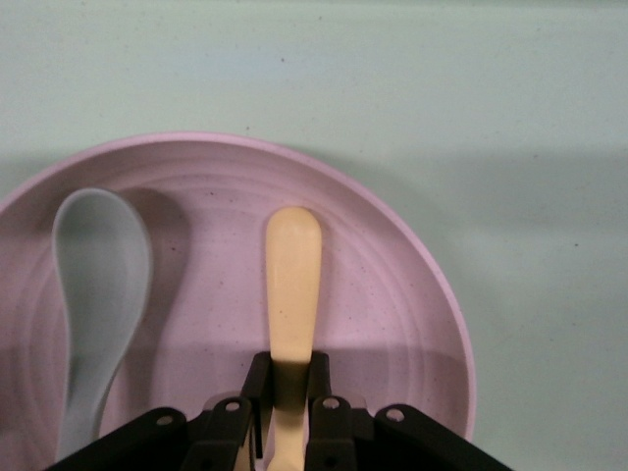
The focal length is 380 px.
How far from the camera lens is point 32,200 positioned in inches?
5.00

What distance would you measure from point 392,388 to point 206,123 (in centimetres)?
13.1

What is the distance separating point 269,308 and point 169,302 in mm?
42

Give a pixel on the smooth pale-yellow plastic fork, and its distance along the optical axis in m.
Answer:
(293, 294), 0.143 m

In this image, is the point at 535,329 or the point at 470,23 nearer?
the point at 470,23

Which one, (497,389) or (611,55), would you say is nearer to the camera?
(611,55)

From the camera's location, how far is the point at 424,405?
0.155m

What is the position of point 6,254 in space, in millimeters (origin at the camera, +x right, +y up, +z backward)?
(-111, -6, -135)

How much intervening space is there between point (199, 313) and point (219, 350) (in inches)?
0.70

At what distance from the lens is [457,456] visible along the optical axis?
0.092 meters

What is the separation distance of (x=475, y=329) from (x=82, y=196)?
0.160 m

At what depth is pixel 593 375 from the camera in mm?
162

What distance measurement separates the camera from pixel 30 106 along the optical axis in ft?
0.473

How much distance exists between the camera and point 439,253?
0.154m

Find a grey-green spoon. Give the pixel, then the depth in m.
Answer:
[97, 285], 0.138 m

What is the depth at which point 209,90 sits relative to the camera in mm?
143

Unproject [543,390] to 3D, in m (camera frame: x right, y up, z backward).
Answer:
(0.099, -0.067, -0.164)

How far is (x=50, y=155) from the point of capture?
14.7 cm
